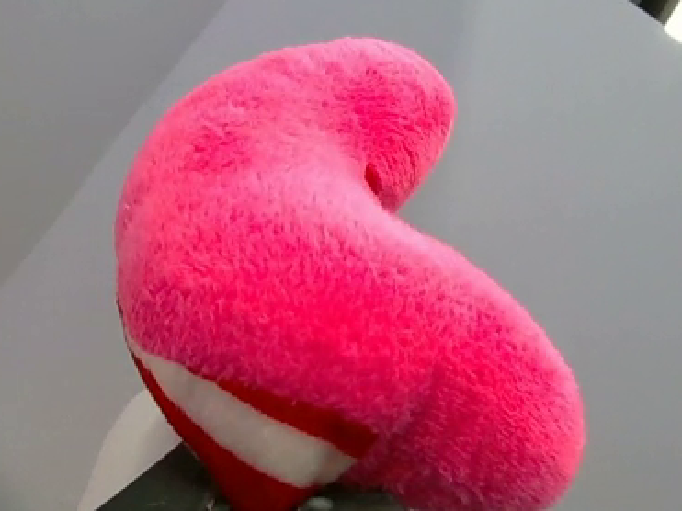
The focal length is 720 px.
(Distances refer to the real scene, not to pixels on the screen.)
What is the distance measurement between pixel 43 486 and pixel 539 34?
2.605 feet

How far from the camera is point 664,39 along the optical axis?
78.5cm

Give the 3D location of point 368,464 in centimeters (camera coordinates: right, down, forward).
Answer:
(0.3, 2.6, 8.8)

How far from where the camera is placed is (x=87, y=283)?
2.921 feet

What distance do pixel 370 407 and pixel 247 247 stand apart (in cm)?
2.4

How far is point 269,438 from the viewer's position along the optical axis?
0.281 ft

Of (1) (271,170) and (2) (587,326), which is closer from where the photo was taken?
(1) (271,170)

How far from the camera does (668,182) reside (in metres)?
0.763

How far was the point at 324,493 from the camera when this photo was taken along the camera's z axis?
0.288ft

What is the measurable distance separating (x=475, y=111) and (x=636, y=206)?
198 mm

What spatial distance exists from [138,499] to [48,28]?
73.1 cm

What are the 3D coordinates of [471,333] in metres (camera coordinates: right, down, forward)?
(0.016, 0.010, 0.090)

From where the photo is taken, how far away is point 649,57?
0.786m

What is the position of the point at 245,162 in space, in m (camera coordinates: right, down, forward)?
(-0.013, -0.012, 0.096)

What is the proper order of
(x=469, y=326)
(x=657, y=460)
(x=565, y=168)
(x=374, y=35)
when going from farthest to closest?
(x=374, y=35) > (x=565, y=168) > (x=657, y=460) > (x=469, y=326)

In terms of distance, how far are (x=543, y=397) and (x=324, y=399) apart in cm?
2.8

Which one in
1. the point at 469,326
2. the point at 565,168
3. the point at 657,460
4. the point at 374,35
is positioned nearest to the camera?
the point at 469,326

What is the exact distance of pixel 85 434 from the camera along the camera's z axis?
863 millimetres

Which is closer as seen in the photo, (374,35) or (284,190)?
(284,190)

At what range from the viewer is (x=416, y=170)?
11.7 cm

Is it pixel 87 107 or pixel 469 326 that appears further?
pixel 87 107

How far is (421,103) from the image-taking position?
11.8cm
